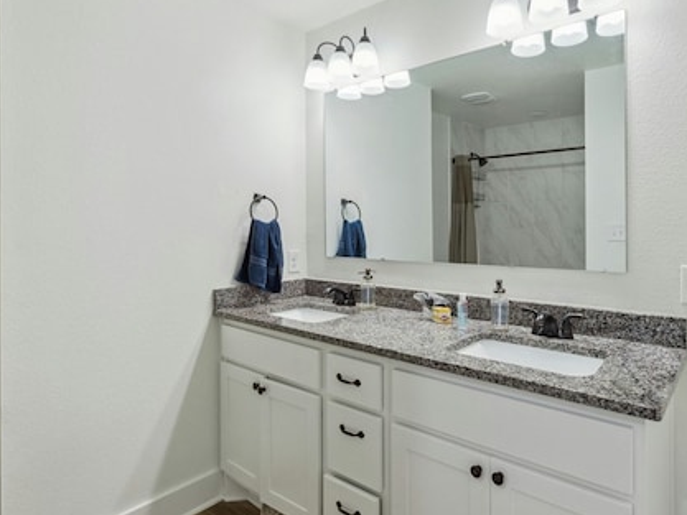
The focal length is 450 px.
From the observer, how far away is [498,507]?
116cm

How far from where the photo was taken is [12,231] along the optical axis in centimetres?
163

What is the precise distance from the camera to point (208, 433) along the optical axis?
217 cm

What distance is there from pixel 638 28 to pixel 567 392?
45.6 inches

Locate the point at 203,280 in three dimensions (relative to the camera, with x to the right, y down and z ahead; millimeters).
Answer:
(-600, 97, 2108)

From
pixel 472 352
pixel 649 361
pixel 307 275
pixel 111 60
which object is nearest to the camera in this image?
pixel 649 361

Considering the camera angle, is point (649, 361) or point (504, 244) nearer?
point (649, 361)

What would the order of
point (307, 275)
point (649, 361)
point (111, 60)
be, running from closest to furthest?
point (649, 361), point (111, 60), point (307, 275)

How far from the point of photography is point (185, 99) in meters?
2.00

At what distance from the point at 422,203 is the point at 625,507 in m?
1.31

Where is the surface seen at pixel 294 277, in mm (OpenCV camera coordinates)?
(-240, 99, 2425)

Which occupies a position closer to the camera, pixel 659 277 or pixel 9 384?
pixel 659 277

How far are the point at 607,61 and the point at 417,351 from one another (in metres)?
1.14

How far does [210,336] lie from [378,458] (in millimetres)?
1033

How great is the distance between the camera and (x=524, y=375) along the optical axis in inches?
43.1

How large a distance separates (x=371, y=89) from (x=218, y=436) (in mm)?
1755

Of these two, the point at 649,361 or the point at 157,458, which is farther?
the point at 157,458

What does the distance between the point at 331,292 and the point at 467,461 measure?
1.12 meters

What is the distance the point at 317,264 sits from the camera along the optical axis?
2423 millimetres

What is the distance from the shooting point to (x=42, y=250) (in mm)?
1694

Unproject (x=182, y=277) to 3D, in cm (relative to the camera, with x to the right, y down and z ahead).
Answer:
(-67, 8, 204)

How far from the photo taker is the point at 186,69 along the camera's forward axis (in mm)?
1996

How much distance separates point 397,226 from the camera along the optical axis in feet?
6.80
